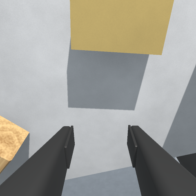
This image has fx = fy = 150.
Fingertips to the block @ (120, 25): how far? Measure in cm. 8.1 cm
